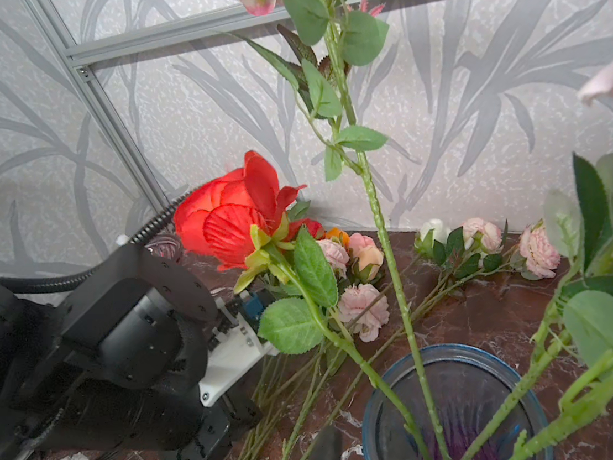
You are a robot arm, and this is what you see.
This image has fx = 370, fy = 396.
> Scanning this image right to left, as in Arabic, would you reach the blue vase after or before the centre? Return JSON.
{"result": "before"}
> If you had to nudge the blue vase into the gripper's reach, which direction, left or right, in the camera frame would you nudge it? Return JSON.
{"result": "left"}
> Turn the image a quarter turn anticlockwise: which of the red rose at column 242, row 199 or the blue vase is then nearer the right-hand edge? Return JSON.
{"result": "the blue vase"}
